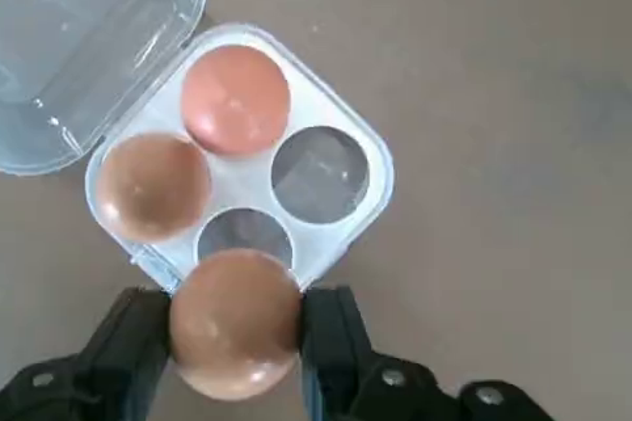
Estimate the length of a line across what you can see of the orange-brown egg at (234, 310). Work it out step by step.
Actual size ≈ 3.8 cm
Edge pixels: (228, 401), (239, 249)
Apparent size = √((239 − 228)² + (401 − 249)²) = 152 px
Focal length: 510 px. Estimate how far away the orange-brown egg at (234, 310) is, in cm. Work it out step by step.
Depth = focal length × actual size ÷ apparent size = 510 × 3.8 ÷ 152 = 12.8 cm
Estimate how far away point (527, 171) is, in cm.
23.8
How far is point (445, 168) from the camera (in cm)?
23.8
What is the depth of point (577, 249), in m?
0.242
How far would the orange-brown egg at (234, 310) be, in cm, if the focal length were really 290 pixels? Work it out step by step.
Depth = focal length × actual size ÷ apparent size = 290 × 3.8 ÷ 152 = 7.2 cm
